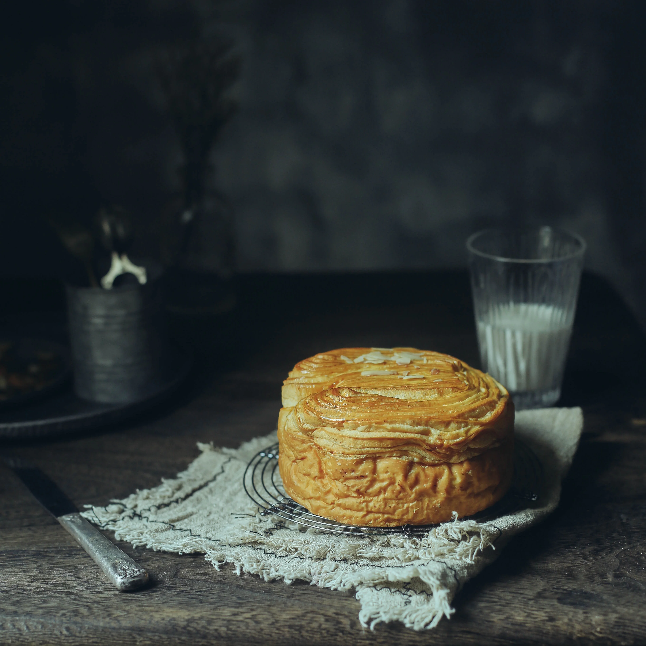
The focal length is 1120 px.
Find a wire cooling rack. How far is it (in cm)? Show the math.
Location: (298, 514)
Opposite edges: (249, 496), (541, 491)
Apparent size = sqrt((541 - 249)^2 + (496 - 491)^2) = 292 px
Real size ≈ 20.4 cm
Distance from the camera = focal length * real size / apparent size = 1120 * 20.4 / 292 = 78.2 cm
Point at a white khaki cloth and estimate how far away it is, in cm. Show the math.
Location: (327, 555)
Opposite edges: (91, 520), (556, 505)
Apparent size = sqrt((556 - 91)^2 + (520 - 505)^2) = 465 px
Real size ≈ 30.3 cm
Distance from the camera = focal length * real size / apparent size = 1120 * 30.3 / 465 = 73.0 cm
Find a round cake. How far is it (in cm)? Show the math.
Location: (395, 436)
Opposite edges: (278, 429), (513, 444)
Apparent size = sqrt((513 - 278)^2 + (444 - 429)^2) = 235 px
Real size ≈ 15.4 cm
Distance from the camera = focal length * real size / apparent size = 1120 * 15.4 / 235 = 73.4 cm
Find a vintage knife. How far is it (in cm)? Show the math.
Location: (81, 527)
Opposite edges: (11, 457), (139, 586)
Apparent size = sqrt((139 - 11)^2 + (586 - 457)^2) = 182 px
Real size ≈ 12.1 cm
Distance from the camera = focal length * real size / apparent size = 1120 * 12.1 / 182 = 74.5 cm
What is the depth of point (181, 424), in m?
0.929
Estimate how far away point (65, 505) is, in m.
0.795
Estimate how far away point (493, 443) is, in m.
0.739
